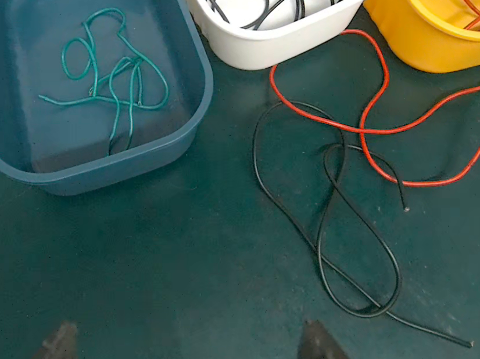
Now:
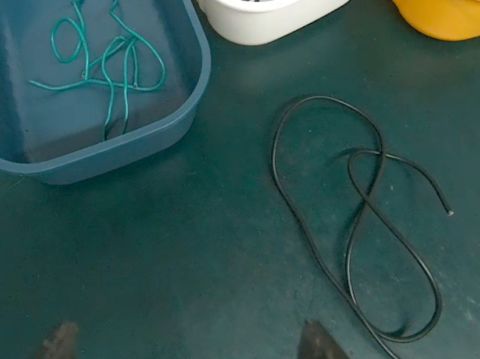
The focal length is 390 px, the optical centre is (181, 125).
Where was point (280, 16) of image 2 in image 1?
[277, 44]
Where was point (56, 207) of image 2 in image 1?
[60, 217]
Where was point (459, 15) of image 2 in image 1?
[442, 50]
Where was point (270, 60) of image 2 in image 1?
[267, 84]
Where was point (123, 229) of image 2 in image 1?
[124, 240]
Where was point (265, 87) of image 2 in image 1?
[262, 109]
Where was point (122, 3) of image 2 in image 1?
[129, 26]
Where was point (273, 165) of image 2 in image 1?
[268, 183]
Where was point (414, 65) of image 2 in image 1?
[401, 94]
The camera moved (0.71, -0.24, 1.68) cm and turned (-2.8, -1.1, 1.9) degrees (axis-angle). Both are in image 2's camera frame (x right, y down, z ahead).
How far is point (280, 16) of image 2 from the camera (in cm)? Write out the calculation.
Same point in image 1: (277, 44)
Lens distortion: small, but non-square pixels can throw off triangulation
Depth by eye ≈ 29.0 cm
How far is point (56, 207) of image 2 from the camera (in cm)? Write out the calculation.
Same point in image 1: (60, 217)
Lens distortion: small, but non-square pixels can throw off triangulation
Depth by eye ≈ 28.8 cm
